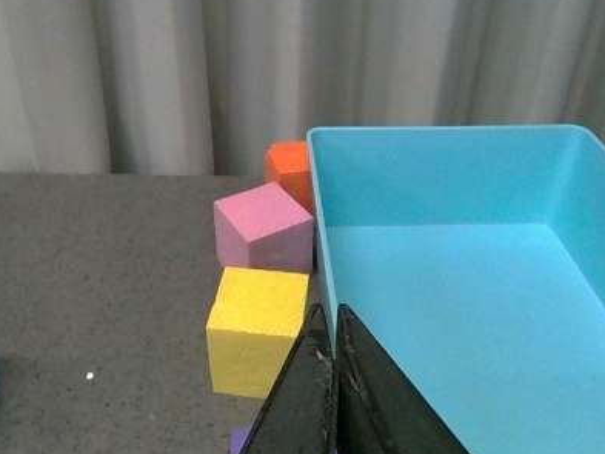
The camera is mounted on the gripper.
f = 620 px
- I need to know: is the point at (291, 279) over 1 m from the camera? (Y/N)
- N
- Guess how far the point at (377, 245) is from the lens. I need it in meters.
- The point at (377, 245) sits about 0.558 m away.
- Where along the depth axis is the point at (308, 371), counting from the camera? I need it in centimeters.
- Around 8.3 cm.
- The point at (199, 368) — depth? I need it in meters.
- It's roughly 0.438 m from the lens.
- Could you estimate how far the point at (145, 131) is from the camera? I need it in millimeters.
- Roughly 626 mm from the viewpoint.
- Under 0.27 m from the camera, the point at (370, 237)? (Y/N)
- N
